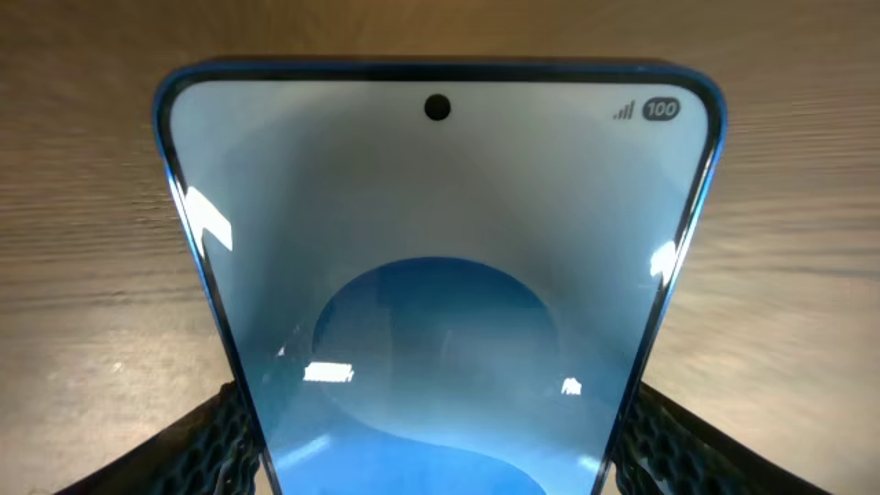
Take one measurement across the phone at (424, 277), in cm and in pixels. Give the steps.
Real size ≈ 7.8 cm
Edges: (202, 277), (674, 277)
Apparent size = 674 − 202 = 472 px
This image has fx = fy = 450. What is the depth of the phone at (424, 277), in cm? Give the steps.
Depth = focal length × real size / apparent size = 450 × 7.8 / 472 = 7.4 cm
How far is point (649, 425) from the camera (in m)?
0.081
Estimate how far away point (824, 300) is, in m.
0.183
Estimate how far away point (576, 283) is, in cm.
7.4
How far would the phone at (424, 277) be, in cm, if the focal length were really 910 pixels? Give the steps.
Depth = focal length × real size / apparent size = 910 × 7.8 / 472 = 15.0 cm
